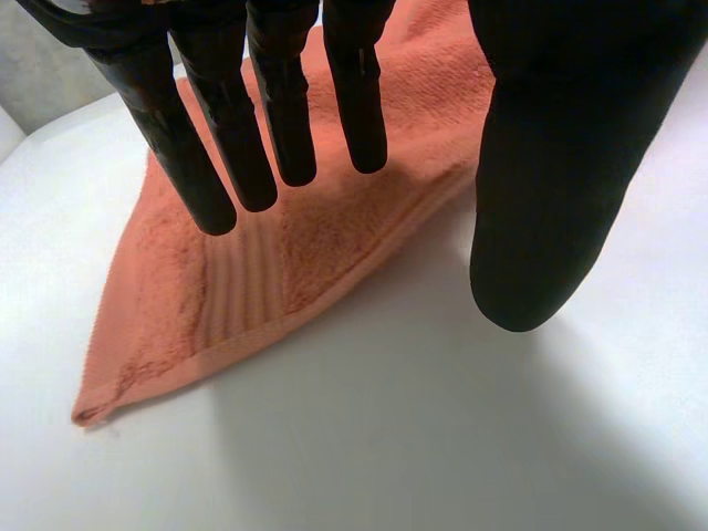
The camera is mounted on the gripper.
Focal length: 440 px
Is the separation between the spot at pixel [34, 74] and the camera under 800mm? (Y/N) Y
How much distance lies between the spot at pixel [110, 92] and the spot at pixel [58, 49], point to point? 74mm
Could you figure out which of the spot at pixel [92, 85] and the spot at pixel [61, 142] is farther away? the spot at pixel [92, 85]
How far is the spot at pixel [110, 92] from where the picture was taken? 617mm
